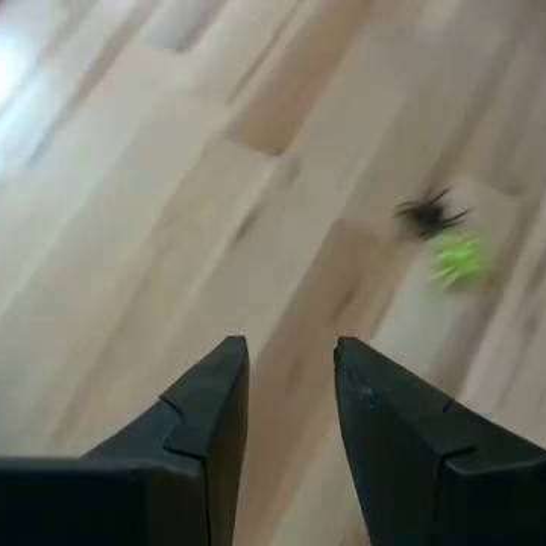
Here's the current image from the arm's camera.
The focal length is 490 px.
Q1. To slide the black spider @ [422, 213] to the horizontal centre of the photo, which way should it move, right or left?
A1. Left.

Q2. If the black spider @ [422, 213] were pushed directly toward the centre of the photo, which way would it move in the image, right or left?
A2. Left.

Q3. To spot the yellow-green plastic spider @ [463, 264] near the end of an edge-to-edge sweep of the photo, should the sweep begin at the right or left edge?
A3. Left.

